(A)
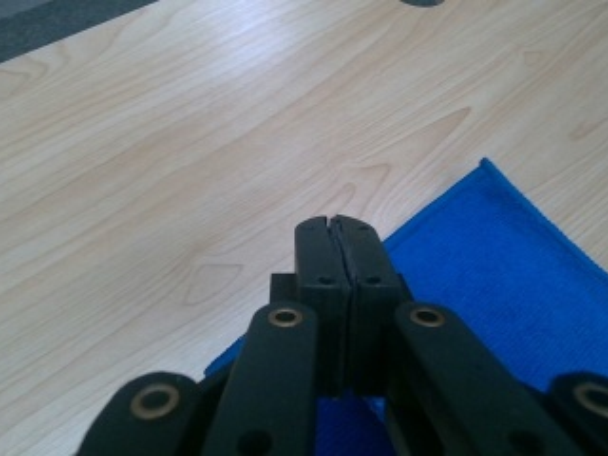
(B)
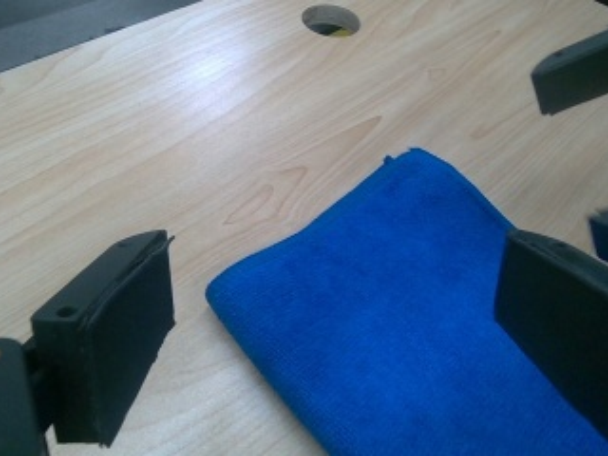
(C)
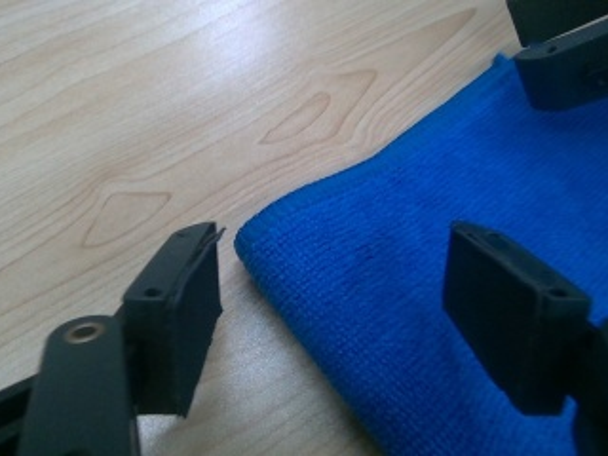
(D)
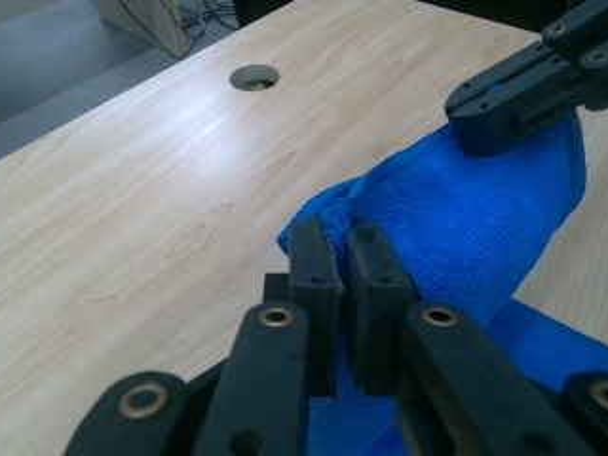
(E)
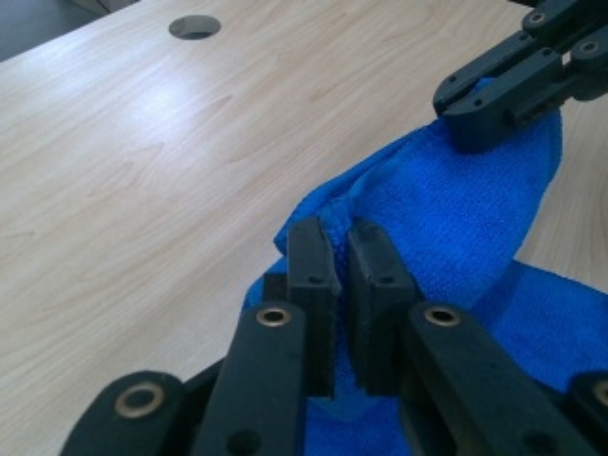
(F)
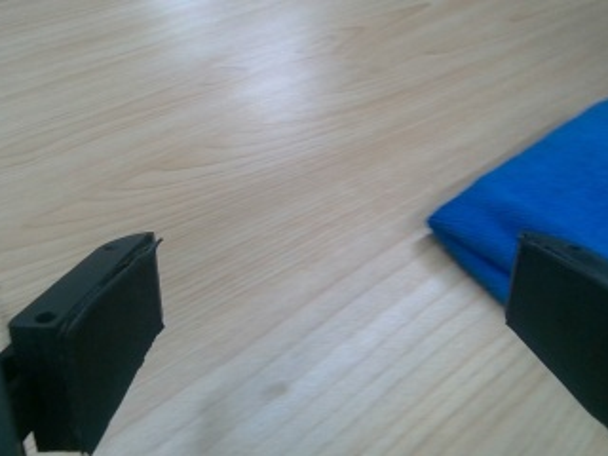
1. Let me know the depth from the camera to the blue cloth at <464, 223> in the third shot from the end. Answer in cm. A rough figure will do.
around 13 cm
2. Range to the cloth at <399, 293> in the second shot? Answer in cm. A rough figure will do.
around 20 cm
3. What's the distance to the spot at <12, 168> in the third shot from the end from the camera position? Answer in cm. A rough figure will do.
around 32 cm
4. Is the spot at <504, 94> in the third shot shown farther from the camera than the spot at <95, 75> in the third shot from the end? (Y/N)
N
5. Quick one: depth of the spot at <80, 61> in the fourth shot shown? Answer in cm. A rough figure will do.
around 156 cm
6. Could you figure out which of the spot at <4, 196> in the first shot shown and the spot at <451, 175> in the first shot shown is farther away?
the spot at <451, 175> in the first shot shown
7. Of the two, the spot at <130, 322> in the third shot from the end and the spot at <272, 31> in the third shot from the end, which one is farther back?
the spot at <272, 31> in the third shot from the end
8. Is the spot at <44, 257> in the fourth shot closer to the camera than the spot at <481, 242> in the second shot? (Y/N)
N
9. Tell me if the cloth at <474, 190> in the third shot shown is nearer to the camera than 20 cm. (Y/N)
Y
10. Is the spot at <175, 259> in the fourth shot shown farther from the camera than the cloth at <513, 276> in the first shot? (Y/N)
Y
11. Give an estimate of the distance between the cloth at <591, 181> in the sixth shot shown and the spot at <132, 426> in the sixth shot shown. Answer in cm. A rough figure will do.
around 22 cm
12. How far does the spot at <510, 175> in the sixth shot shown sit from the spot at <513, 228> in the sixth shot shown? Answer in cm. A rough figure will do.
around 3 cm
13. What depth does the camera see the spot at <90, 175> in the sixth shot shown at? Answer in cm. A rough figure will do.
around 20 cm
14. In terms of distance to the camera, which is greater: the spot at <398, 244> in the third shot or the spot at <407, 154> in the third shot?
the spot at <407, 154> in the third shot
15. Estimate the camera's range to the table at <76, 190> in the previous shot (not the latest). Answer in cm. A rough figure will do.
around 25 cm
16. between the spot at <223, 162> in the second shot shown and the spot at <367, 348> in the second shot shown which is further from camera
the spot at <223, 162> in the second shot shown
